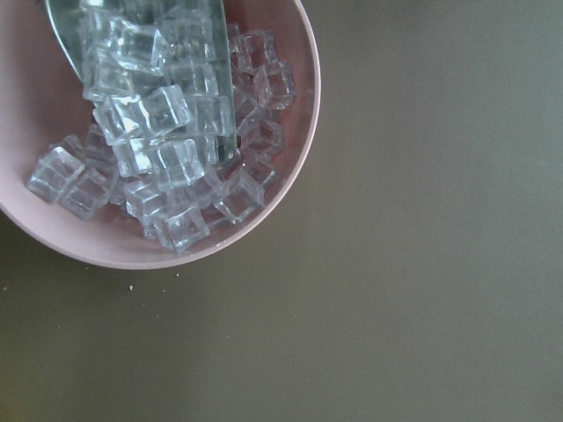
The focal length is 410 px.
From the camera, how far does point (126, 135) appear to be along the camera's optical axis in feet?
0.758

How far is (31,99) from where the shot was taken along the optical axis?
26.4cm

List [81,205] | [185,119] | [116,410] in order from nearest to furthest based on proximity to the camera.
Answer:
[185,119], [81,205], [116,410]

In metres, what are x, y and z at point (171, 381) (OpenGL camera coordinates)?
(-0.087, -0.134, -0.316)

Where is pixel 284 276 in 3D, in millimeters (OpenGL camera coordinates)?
(2, -52, -317)

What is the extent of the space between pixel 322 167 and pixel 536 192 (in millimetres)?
168

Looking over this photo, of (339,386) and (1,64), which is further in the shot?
(339,386)

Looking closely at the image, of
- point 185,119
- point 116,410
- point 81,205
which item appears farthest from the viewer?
point 116,410

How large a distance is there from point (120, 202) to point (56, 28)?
10.7cm

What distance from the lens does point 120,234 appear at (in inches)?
10.39

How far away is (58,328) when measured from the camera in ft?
1.038

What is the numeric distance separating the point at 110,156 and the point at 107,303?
123 mm

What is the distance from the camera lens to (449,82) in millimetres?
317

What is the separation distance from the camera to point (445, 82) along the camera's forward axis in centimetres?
31.7

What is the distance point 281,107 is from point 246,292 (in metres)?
0.143

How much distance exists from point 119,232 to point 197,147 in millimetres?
84

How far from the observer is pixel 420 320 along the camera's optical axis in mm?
317

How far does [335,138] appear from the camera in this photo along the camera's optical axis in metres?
0.316

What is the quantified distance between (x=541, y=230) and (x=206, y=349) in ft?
0.910

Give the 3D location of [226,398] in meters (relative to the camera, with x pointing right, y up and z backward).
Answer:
(-0.044, -0.147, -0.316)

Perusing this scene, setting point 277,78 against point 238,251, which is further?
point 238,251

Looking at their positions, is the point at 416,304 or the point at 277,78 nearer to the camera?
the point at 277,78

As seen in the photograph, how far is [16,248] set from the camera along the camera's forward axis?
0.317 metres
